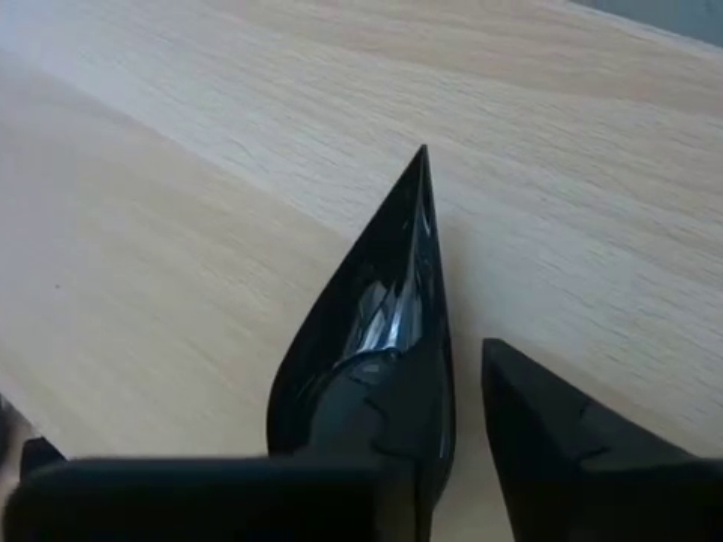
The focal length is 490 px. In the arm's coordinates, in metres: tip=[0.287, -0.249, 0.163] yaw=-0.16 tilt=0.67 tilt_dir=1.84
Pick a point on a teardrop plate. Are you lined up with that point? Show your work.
Teardrop plate: pixel (375, 341)
Going straight down, the gripper lands at: (476, 360)
Gap right in the image ~ -0.019 m
Gap up in the image ~ 0.004 m
Image right, in the arm's axes = (cos(yaw), sin(yaw)) = (cos(-0.16), sin(-0.16)) = (0.987, -0.159)
Image up, in the arm's axes = (-sin(yaw), cos(yaw)) = (0.159, 0.987)
Move = gap right * image right + gap up * image up = -0.019 * (0.987, -0.159) + 0.004 * (0.159, 0.987) = (-0.018, 0.007) m
Goal = tip + move = (0.287, -0.249) + (-0.018, 0.007) = (0.269, -0.242) m
Distance to move = sqrt((-0.018)**2 + 0.007**2) = 0.019 m
Lined up (within 0.02 m)? 0.019 < 0.02, so yes
